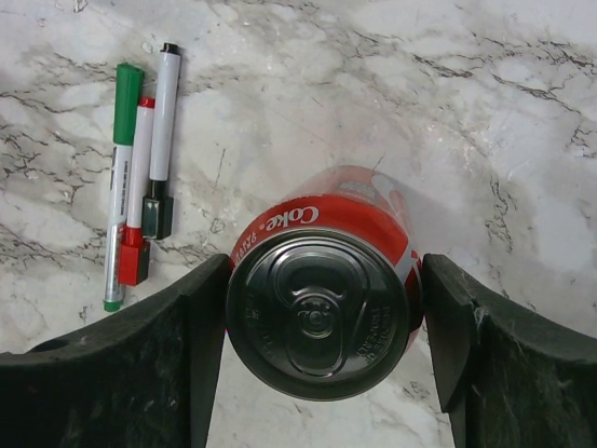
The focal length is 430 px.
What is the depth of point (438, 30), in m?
0.21
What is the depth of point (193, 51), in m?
0.22
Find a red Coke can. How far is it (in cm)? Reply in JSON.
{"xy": [325, 310], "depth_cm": 11.9}
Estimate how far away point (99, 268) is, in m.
0.25
